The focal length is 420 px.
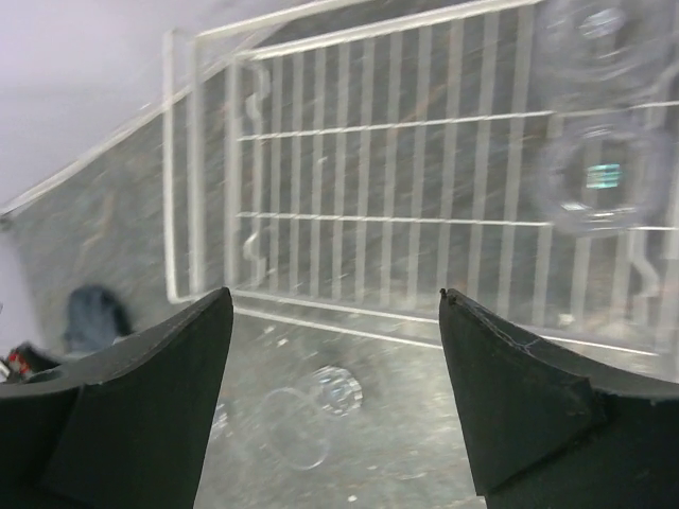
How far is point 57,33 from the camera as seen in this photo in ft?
1.358

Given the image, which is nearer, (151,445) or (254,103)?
(151,445)

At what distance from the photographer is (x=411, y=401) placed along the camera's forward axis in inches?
17.41

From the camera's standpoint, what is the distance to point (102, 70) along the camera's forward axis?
0.482m

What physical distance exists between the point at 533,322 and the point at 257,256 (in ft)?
1.057

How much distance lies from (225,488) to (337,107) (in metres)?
0.548

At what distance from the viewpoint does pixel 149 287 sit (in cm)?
63.5

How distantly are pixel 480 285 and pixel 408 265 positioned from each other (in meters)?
0.073

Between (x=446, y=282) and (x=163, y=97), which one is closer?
(x=446, y=282)

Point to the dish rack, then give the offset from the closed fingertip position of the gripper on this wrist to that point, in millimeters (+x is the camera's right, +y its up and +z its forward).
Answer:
(350, 159), offset (14, 120, 296)

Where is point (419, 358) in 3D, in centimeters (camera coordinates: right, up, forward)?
(8.4, -10.8, 43.2)

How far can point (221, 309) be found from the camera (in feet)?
0.445

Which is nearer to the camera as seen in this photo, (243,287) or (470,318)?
(470,318)

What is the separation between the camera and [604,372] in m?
0.079

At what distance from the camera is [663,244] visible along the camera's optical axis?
0.322 metres

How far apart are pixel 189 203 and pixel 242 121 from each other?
14.1cm

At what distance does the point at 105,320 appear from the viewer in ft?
2.130

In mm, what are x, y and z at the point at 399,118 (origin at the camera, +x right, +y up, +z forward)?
(60, 138, 415)
